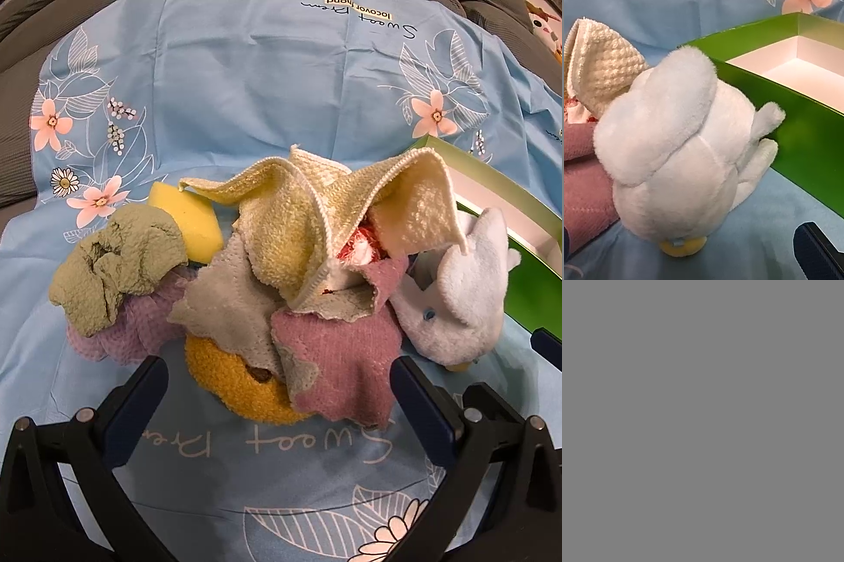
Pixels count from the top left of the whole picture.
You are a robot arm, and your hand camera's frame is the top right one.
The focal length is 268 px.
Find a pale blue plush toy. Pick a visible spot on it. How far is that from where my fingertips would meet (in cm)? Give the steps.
Where the fingertips would meet: at (684, 219), depth: about 12.9 cm
Pale blue plush toy: at (680, 154), depth: about 12.2 cm
Forward = object depth - fingertip depth = 12.2 - 12.9 = -0.7 cm
Right of the fingertips: about -0.2 cm
Down from the fingertips: about -3.3 cm
Distance = sqrt(forward^2 + right^2 + down^2) = sqrt((-0.7)^2 + (-0.2)^2 + (-3.3)^2) = 3.4 cm
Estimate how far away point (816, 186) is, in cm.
16.5
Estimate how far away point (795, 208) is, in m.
0.168
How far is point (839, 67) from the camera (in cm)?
29.1
